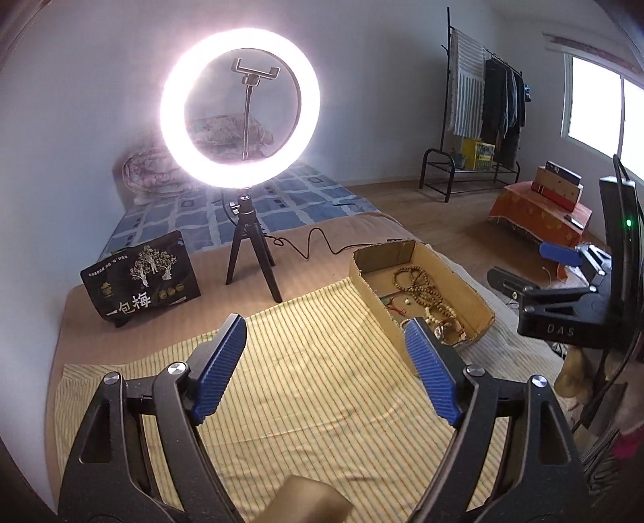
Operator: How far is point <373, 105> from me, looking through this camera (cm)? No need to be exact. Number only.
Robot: 169
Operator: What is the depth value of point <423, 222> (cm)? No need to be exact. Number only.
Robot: 149
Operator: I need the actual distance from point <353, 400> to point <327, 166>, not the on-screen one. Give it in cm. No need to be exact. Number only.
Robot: 178
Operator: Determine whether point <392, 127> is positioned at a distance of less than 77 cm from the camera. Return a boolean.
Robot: false
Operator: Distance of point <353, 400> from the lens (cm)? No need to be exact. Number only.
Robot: 30
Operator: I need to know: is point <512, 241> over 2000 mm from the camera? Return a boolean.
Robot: false
